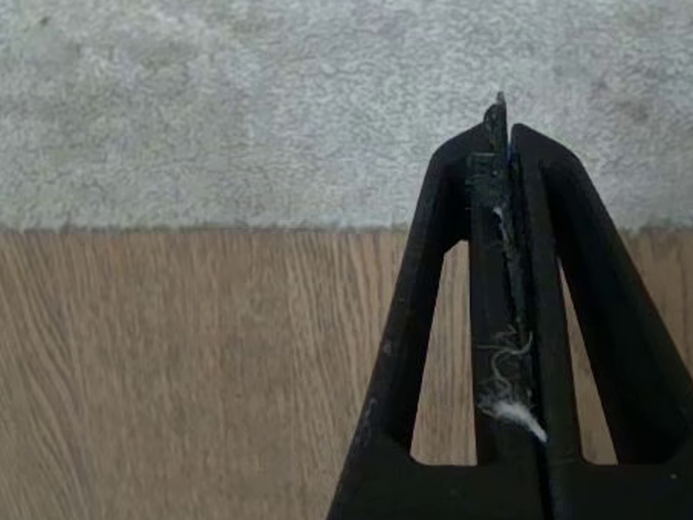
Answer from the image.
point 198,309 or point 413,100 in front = point 413,100
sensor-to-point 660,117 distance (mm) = 467
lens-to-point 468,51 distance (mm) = 464
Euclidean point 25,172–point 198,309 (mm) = 116
